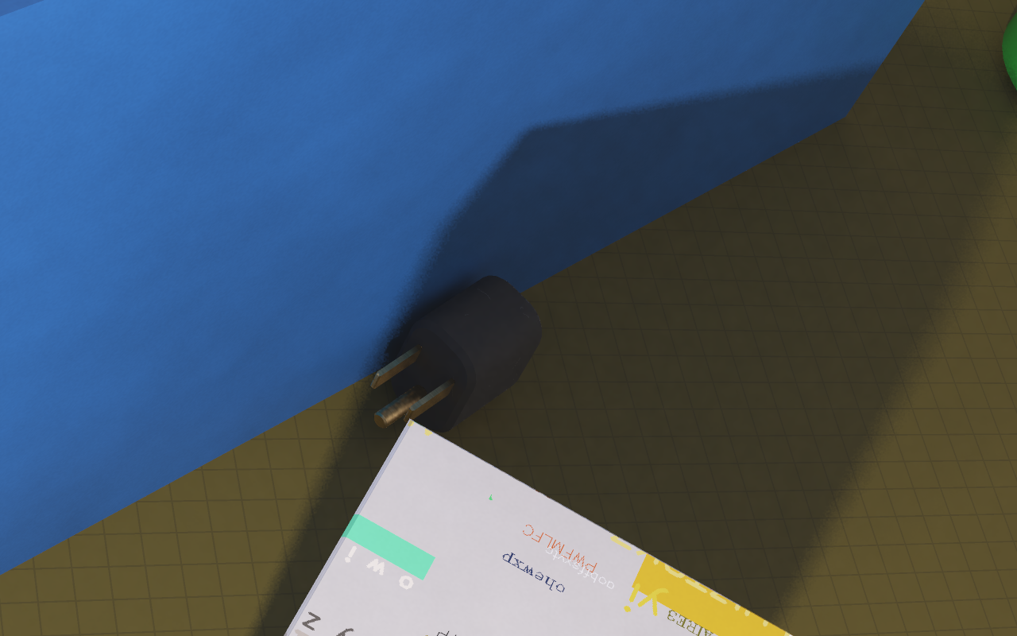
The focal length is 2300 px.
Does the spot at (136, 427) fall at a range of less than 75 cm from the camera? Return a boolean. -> True
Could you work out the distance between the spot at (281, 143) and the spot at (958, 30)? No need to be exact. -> 38 cm
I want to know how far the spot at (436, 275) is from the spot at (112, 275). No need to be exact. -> 15 cm
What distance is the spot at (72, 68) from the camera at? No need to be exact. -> 39 cm
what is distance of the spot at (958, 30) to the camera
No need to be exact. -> 79 cm
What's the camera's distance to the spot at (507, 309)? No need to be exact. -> 61 cm
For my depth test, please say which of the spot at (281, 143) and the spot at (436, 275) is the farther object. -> The spot at (436, 275)
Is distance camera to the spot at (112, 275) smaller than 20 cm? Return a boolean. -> False
